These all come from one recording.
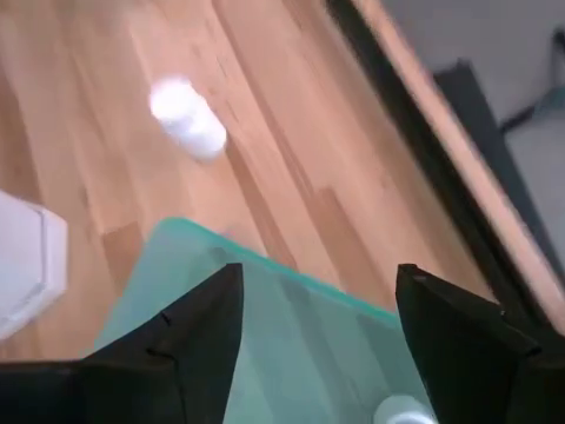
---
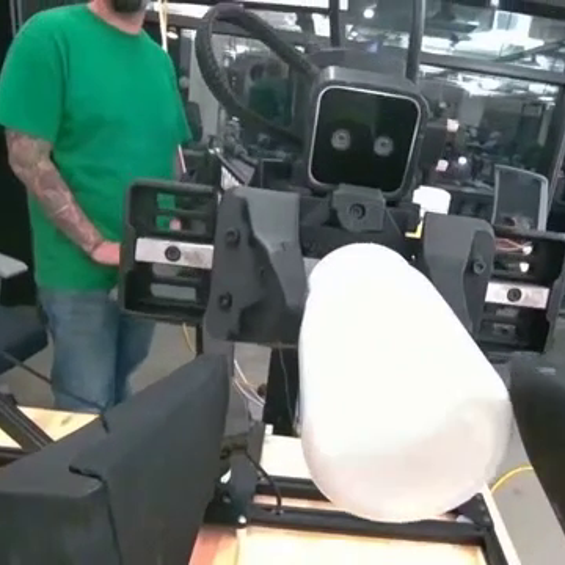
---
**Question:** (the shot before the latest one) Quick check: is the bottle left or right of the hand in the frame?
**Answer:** left

